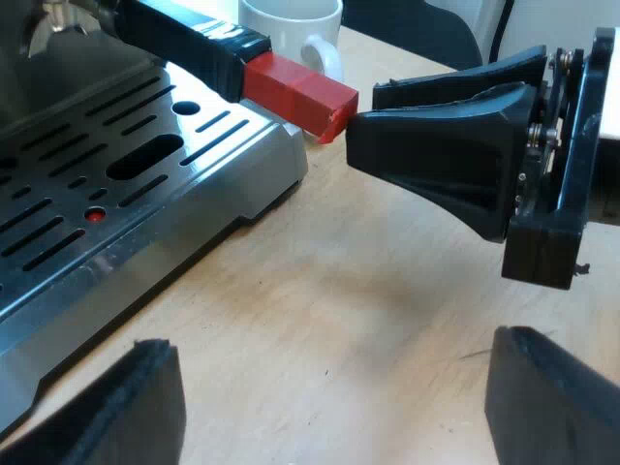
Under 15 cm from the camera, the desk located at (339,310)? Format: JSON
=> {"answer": false}
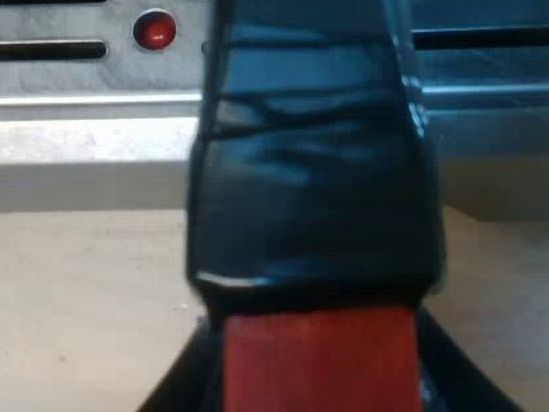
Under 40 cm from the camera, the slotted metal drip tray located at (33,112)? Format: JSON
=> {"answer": true}
